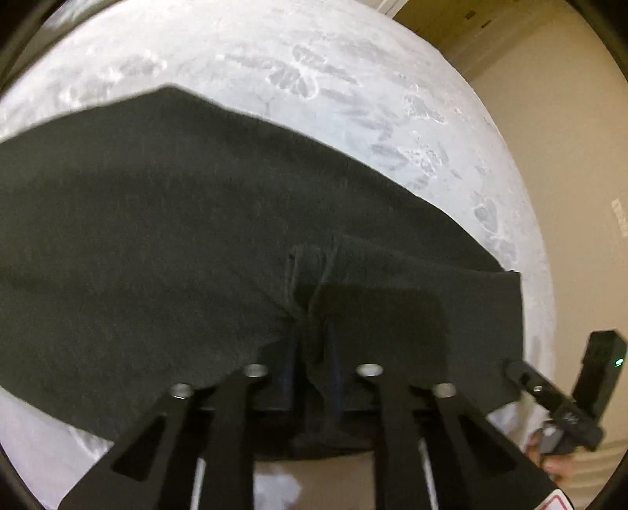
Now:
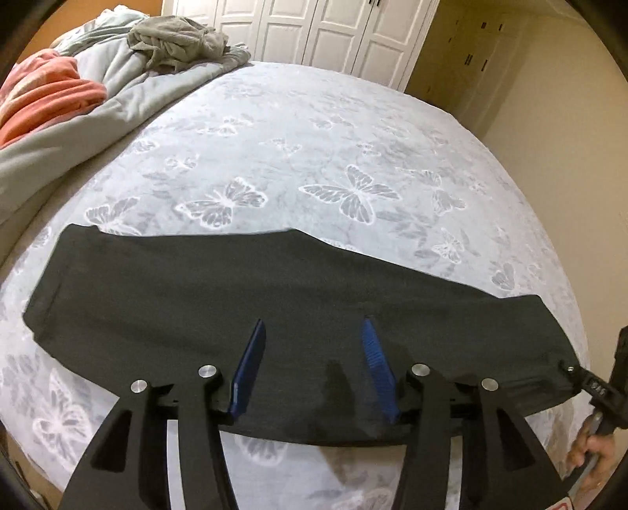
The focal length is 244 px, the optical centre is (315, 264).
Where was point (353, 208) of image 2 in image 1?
[287, 79]
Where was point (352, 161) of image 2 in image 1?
[304, 40]
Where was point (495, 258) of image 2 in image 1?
[477, 188]
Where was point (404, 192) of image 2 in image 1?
[367, 81]
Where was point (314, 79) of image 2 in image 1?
out of view
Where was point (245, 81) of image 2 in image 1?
out of view
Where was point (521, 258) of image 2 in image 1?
[504, 201]
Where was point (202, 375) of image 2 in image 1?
on the gripper
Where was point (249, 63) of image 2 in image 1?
out of view
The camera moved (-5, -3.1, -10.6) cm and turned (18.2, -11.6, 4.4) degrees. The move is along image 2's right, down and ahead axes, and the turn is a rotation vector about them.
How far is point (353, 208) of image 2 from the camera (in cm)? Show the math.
In image 1: (287, 79)
Lens distortion: too large to triangulate
Estimated depth ≈ 34.2 cm
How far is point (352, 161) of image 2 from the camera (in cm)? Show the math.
In image 1: (304, 40)
Lens distortion: too large to triangulate
Estimated depth ≈ 42.5 cm
